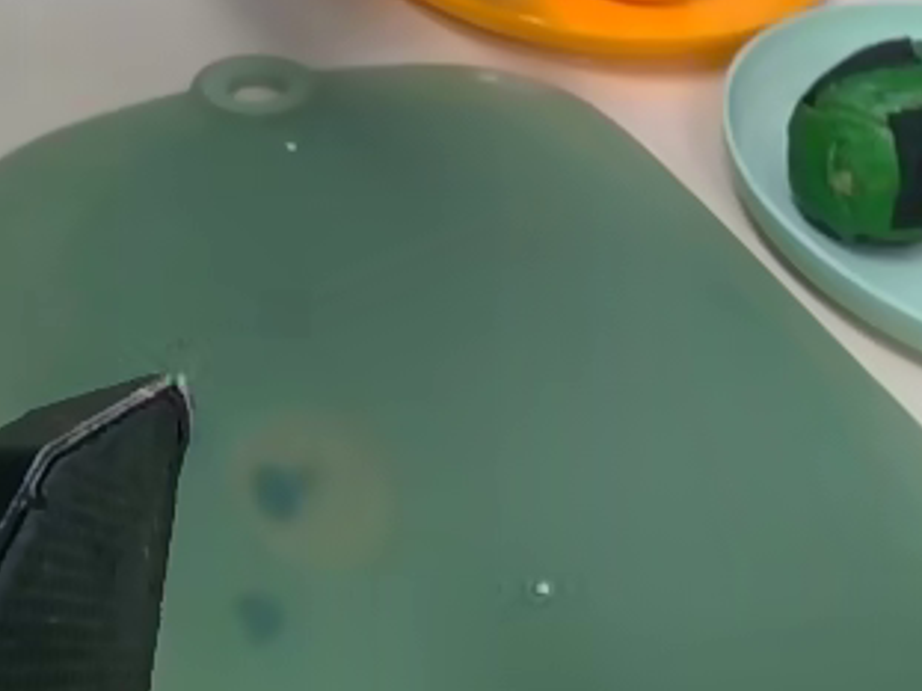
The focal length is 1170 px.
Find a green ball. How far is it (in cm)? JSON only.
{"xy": [896, 137], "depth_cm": 33.1}
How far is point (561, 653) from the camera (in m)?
0.244
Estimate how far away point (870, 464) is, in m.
0.293
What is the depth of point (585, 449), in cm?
28.5
